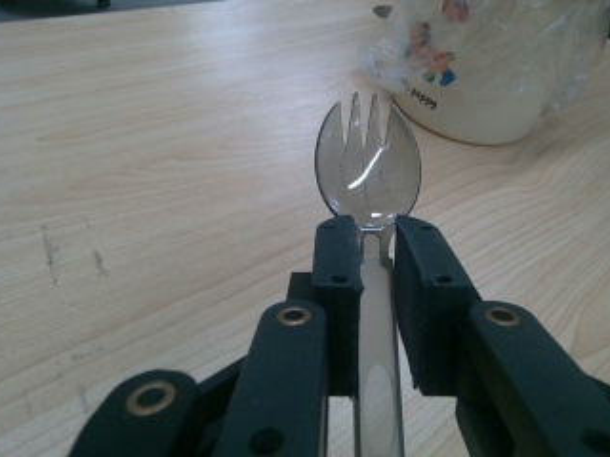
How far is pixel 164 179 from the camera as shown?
0.261 meters

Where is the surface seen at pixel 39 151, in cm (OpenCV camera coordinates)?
(-16.7, -4.9, 26.8)

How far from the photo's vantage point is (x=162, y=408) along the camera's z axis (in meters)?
0.056

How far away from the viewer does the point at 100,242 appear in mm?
226

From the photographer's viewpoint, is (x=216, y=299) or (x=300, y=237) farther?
(x=300, y=237)

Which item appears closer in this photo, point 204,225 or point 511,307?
point 511,307

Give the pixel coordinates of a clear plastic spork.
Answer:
(366, 172)

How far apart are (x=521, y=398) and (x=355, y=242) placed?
0.162 feet

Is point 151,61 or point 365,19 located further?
point 365,19

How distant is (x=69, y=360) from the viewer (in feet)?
0.600

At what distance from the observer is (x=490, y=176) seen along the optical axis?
0.294 meters

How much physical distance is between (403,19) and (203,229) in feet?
0.681

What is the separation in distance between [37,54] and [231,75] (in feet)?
0.510

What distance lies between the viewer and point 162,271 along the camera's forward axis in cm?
21.7

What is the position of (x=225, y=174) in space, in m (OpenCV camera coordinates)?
(-0.050, -0.035, 0.270)

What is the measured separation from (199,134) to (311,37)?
7.70 inches

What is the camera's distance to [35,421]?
0.166 metres

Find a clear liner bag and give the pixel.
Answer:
[500,46]

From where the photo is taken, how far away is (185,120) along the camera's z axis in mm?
304
